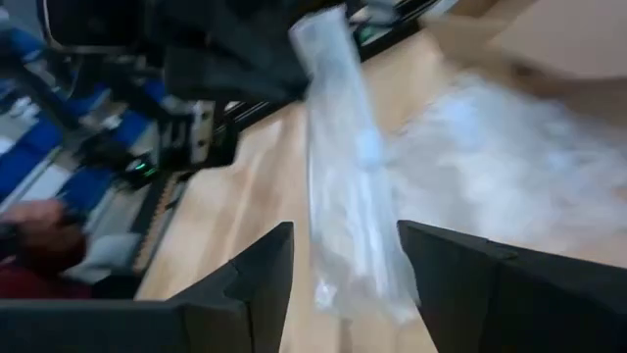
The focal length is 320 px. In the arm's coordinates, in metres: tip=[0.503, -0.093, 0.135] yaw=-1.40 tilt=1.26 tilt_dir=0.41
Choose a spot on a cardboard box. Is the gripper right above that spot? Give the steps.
Cardboard box: pixel (550, 42)
Going straight down, the gripper lands at: (468, 347)
Error right in the image ≈ 0.123 m
Error up in the image ≈ 0.143 m
Image right, in the arm's axes = (cos(yaw), sin(yaw)) = (cos(-1.40), sin(-1.40)) = (0.170, -0.985)
Image up, in the arm's axes = (-sin(yaw), cos(yaw)) = (0.985, 0.170)
Move = error right * image right + error up * image up = 0.123 * (0.170, -0.985) + 0.143 * (0.985, 0.170) = (0.162, -0.097) m
Goal = tip + move = (0.503, -0.093) + (0.162, -0.097) = (0.665, -0.190) m
Length of the move = sqrt(0.162^2 + (-0.097)^2) = 0.189 m
Lined up (within 0.02 m)? 0.189 >= 0.02, so no
